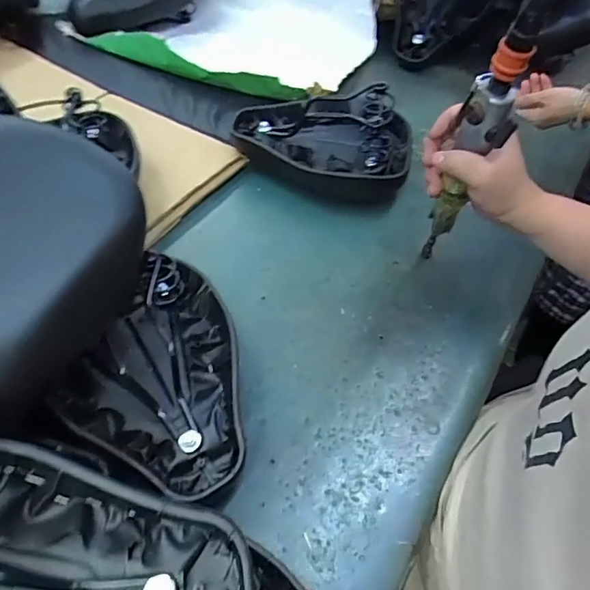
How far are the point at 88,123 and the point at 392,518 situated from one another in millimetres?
590

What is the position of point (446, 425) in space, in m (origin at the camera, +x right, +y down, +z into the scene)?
(0.159, 0.137, 0.501)

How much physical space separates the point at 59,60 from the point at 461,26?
0.75 metres

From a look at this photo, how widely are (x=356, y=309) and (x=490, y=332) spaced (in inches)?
6.33

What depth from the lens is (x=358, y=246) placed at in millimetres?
654

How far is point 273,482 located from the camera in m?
0.46

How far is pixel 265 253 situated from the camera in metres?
0.64

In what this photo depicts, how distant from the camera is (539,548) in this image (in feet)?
0.75

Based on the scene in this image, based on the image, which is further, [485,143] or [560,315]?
[560,315]

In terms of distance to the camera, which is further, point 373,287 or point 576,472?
point 373,287

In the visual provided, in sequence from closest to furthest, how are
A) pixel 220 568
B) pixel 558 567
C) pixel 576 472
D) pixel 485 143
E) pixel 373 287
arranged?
pixel 558 567 → pixel 576 472 → pixel 220 568 → pixel 485 143 → pixel 373 287

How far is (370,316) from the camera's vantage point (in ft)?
1.90

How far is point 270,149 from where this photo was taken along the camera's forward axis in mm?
670

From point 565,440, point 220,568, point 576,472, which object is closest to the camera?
point 576,472

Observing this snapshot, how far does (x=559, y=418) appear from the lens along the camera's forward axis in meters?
0.27

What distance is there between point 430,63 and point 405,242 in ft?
1.62

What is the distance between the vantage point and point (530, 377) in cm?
60.2

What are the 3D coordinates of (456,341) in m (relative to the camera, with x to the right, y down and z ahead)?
(0.191, 0.055, 0.564)

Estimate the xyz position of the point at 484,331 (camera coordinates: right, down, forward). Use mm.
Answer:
(227, 44, 570)

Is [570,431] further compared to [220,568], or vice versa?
[220,568]

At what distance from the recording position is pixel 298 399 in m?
0.51

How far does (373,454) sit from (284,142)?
455 millimetres

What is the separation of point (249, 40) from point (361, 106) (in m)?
0.56
